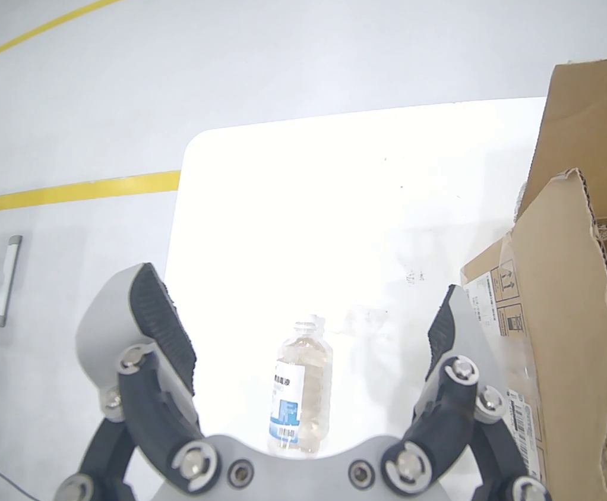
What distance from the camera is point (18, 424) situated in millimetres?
1152

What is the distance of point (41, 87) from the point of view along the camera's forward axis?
1.772 m

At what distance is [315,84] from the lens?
4.249 feet

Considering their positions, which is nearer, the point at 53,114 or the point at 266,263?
the point at 266,263

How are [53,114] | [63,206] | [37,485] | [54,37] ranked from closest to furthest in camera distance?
1. [37,485]
2. [63,206]
3. [53,114]
4. [54,37]

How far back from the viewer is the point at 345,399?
1.225ft

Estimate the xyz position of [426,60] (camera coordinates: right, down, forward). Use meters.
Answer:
(0.514, -0.792, 1.210)

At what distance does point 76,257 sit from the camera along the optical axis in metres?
1.336

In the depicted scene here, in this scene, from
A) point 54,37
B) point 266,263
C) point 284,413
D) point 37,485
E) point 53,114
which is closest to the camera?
point 284,413

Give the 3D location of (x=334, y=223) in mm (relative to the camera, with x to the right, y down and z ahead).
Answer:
(48, -41, 447)

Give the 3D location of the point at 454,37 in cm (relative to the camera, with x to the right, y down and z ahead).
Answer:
(63.9, -90.2, 121.2)

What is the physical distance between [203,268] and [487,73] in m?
1.341

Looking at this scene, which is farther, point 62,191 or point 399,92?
point 62,191

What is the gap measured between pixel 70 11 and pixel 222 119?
5.714 ft

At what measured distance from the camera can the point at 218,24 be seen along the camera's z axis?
1533 millimetres

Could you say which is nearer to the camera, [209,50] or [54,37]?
[209,50]

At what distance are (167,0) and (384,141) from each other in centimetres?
201.8

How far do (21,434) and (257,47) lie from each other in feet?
6.998

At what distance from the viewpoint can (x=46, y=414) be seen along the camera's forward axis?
1.135 metres

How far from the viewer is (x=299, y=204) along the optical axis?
0.469 meters

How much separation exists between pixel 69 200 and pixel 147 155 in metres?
0.496

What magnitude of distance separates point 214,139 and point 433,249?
1.414 feet

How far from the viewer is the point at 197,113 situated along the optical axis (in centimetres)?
140.0
